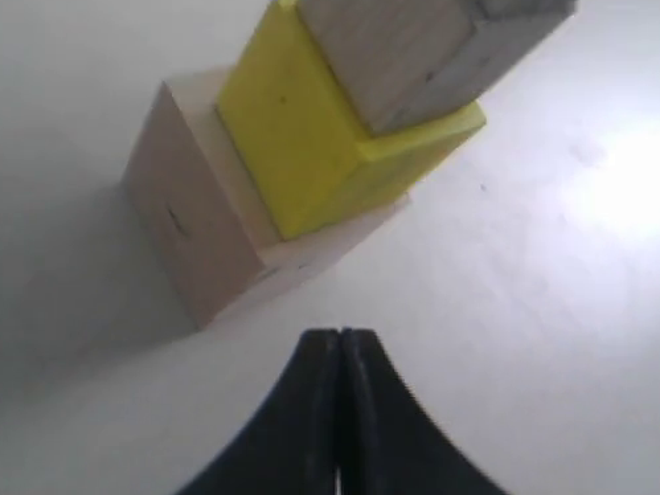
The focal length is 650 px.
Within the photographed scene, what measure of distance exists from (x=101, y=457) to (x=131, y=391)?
0.027 metres

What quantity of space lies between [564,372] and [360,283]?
139 millimetres

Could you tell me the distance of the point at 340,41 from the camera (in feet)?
0.612

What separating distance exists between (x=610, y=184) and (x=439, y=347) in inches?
8.82

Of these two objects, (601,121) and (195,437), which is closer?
(195,437)

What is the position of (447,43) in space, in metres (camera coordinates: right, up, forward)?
(0.029, 0.050, 0.158)

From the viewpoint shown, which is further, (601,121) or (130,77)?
(601,121)

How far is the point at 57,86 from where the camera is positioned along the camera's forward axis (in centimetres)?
30.9

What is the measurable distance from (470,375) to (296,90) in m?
0.212

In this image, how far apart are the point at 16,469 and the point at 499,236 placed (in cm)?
28.7

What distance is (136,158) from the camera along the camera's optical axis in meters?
0.291

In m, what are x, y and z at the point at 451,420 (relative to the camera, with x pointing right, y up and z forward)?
(0.062, -0.088, 0.340)

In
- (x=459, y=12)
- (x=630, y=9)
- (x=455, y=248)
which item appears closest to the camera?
(x=459, y=12)

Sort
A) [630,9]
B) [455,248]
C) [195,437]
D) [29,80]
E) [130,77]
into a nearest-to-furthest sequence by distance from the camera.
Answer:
[195,437] < [29,80] < [130,77] < [455,248] < [630,9]

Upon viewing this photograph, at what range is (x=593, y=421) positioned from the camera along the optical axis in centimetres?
38.3

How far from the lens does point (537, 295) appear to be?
40.4cm

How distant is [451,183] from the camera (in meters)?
0.409

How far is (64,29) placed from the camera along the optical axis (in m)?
0.322

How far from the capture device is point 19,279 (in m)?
0.270

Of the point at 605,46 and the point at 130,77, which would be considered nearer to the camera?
the point at 130,77

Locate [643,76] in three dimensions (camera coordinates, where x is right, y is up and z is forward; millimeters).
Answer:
(279, 153, 572)

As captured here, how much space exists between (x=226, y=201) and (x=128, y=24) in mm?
164

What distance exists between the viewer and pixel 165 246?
0.958 ft
